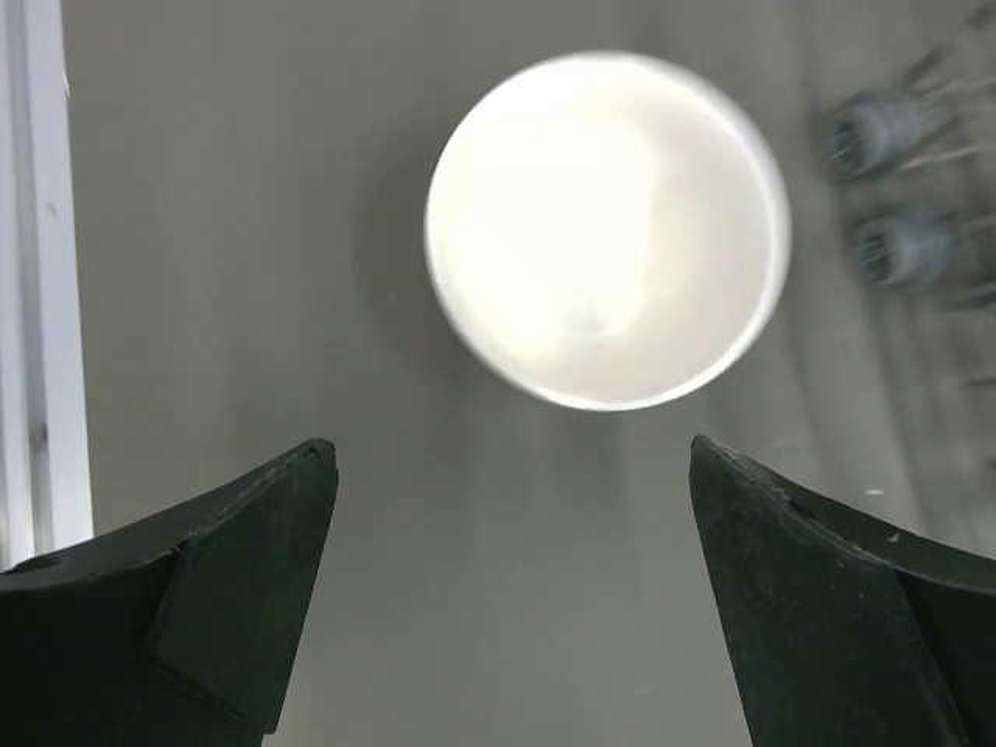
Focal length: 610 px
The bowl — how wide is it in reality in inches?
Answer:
About 4.6 inches.
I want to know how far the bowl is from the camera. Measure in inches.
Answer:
About 9.5 inches.
